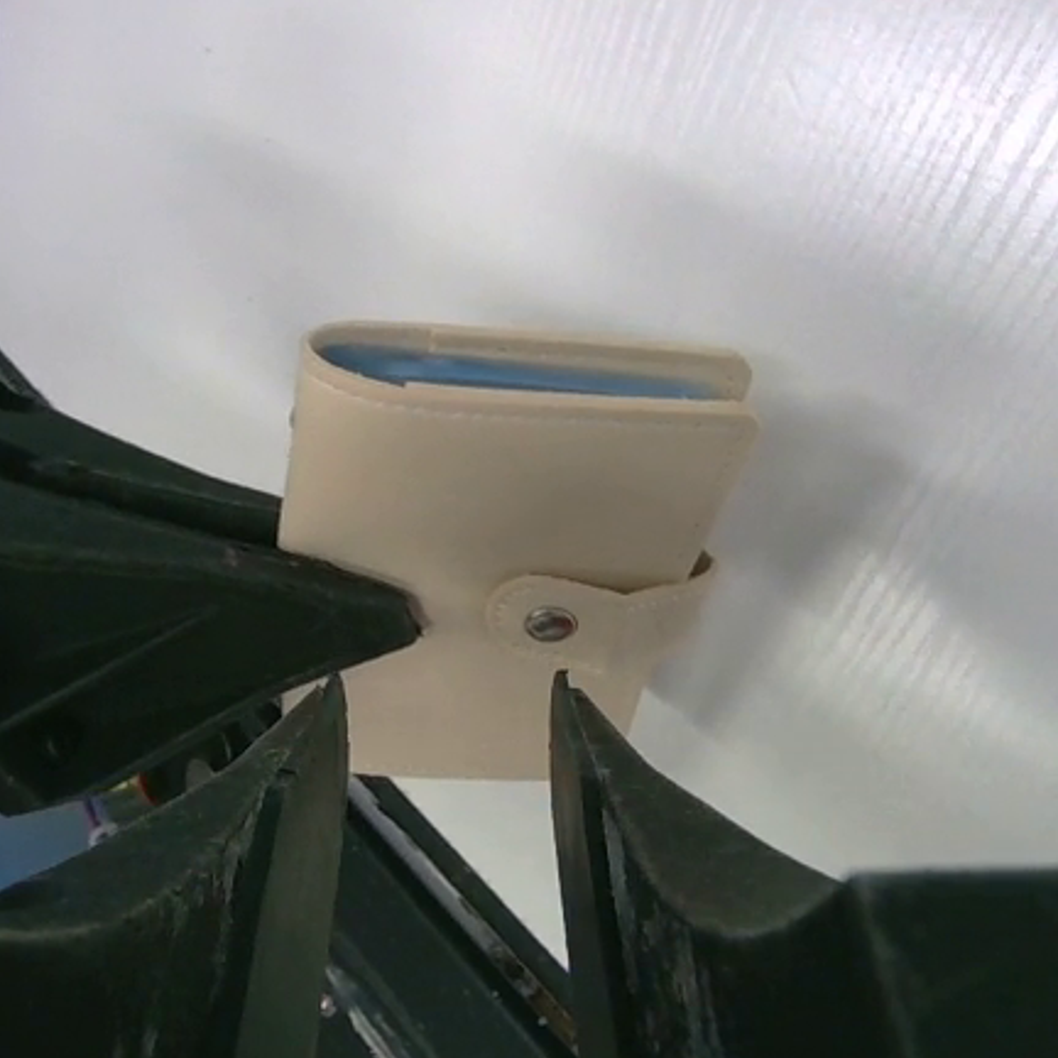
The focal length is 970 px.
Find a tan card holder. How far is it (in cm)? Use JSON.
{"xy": [542, 520], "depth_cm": 16.7}
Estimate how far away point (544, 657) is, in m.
0.191
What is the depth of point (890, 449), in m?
0.195
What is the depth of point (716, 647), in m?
0.230
